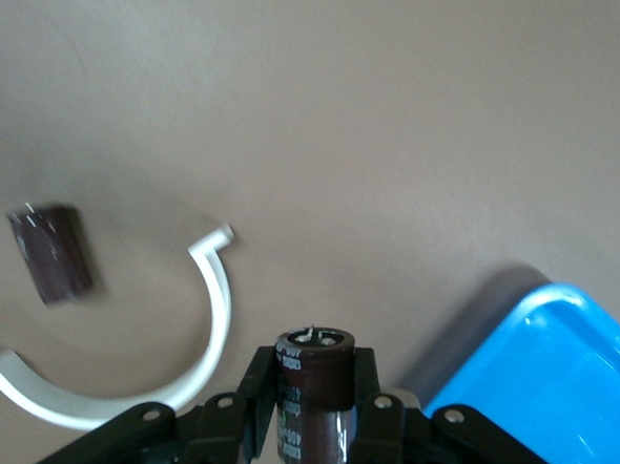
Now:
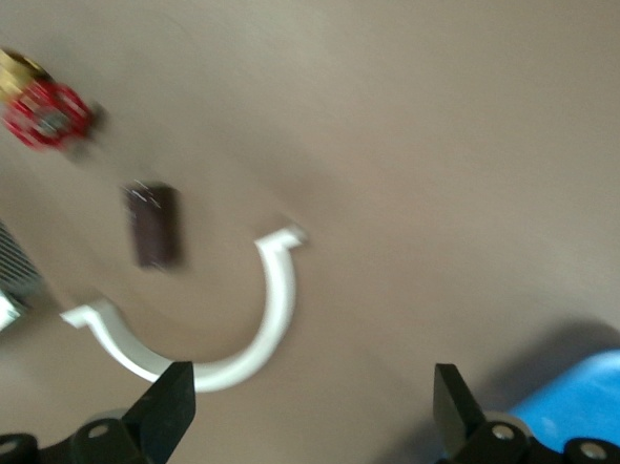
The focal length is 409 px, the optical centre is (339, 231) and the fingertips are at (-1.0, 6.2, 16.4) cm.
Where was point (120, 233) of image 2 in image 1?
[16, 271]
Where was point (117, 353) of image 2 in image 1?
[33, 407]
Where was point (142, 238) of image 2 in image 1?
[43, 270]
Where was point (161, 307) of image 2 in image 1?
[80, 343]
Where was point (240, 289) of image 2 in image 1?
[173, 303]
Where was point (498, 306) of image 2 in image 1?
[434, 268]
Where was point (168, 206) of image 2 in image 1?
[69, 227]
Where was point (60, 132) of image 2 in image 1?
out of view
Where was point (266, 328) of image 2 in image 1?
[213, 338]
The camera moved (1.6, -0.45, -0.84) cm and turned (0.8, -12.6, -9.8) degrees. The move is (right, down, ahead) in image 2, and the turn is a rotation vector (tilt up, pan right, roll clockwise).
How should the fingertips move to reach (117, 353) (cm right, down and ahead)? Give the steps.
In image 1: (33, 407)
Lens distortion: small
With the camera's turn undone = (33, 407) rotated by (-0.8, 12.6, 9.8) degrees = (132, 350)
Shift in x = 132 − 117 = 15 px
Pixels from centre = 132 − 339 = -207 px
Depth = (focal length × move right − pixels from centre × move ahead) / shift = (409 × 1.6 − (-207) × (-0.84)) / 15 = (654.4 − 173.88) / 15 = 480.52 / 15 = 32.0 cm
Right of the camera ≈ -17.6 cm
Down from the camera ≈ 9.7 cm
Offset = (right, down, depth) − fingertips = (-17.6, 9.7, 32.0) − (-1.0, 6.2, 16.4) = (-16.6, 3.5, 15.6) cm
Is that point where the fingertips would close? no
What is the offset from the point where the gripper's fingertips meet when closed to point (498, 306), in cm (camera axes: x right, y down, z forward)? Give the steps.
In image 1: (434, 268)
Lens distortion: small
With the camera's turn undone = (434, 268) rotated by (-0.8, 12.6, 9.8) degrees = (526, 302)
Shift in x = 526 − 498 = 28 px
Pixels from centre = 526 − 339 = 187 px
Depth = (focal length × move right − pixels from centre × move ahead) / shift = (409 × 1.6 − 187 × (-0.84)) / 28 = (654.4 − (-157.08)) / 28 = 811.48 / 28 = 29.0 cm
Right of the camera = (x − centre x) × depth / focal length = (498 − 339) × 29.0 / 409 = 11.3 cm
Down from the camera = (y − centre y) × depth / focal length = (306 − 231) × 29.0 / 409 = 5.3 cm
Offset = (right, down, depth) − fingertips = (11.3, 5.3, 29.0) − (-1.0, 6.2, 16.4) = (12.3, -0.9, 12.6) cm
Is that point where the fingertips would close? no
